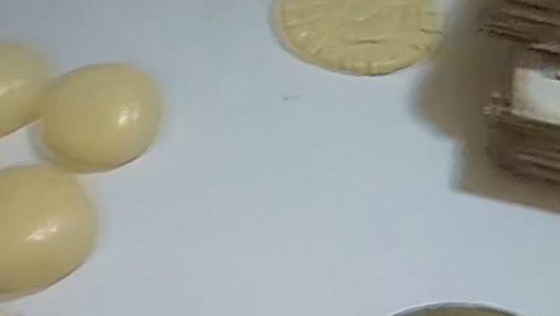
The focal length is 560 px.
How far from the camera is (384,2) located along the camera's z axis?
0.910m

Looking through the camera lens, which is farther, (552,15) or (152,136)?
(152,136)

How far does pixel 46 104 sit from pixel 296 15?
40.0 centimetres

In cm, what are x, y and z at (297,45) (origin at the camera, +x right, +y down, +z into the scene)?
(2.9, -18.2, 88.8)

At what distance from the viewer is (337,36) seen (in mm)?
885

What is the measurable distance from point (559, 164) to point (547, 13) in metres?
0.198

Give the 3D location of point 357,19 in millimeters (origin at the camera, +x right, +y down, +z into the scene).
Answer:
(127, -229, 898)

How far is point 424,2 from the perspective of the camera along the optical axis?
0.906 meters

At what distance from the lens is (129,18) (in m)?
1.461

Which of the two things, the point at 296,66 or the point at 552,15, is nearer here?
the point at 552,15

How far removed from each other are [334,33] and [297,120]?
157mm

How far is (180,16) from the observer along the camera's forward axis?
4.898 feet

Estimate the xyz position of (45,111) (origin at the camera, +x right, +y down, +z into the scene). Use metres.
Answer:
(-0.320, -0.066, 0.800)

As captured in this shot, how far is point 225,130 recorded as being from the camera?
0.835m

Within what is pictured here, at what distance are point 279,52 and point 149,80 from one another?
0.686 feet

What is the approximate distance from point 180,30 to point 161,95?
74.1 cm

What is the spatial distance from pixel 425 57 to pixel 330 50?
15.0cm

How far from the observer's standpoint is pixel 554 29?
58.4 centimetres

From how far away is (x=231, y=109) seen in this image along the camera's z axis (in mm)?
836

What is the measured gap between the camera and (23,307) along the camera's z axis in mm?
681
